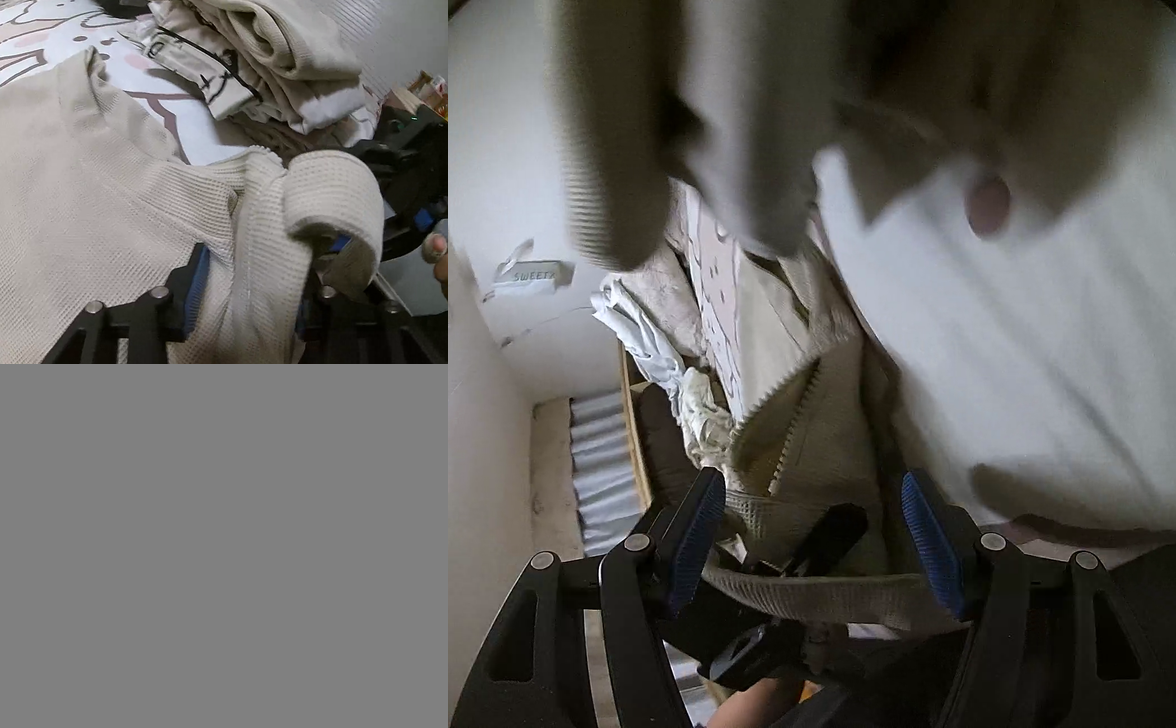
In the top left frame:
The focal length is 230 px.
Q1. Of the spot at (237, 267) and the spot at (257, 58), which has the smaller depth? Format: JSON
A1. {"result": "spot at (237, 267)"}

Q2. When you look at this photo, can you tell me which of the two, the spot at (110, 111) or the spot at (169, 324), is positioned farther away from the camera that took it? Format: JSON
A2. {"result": "spot at (110, 111)"}

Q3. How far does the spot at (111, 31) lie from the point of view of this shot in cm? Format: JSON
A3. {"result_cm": 26.3}

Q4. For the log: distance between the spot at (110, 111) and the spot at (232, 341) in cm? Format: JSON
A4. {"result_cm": 18.7}

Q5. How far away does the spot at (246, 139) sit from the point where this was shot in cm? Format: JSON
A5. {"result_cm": 21.7}

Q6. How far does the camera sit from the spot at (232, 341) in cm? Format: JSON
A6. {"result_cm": 9.6}

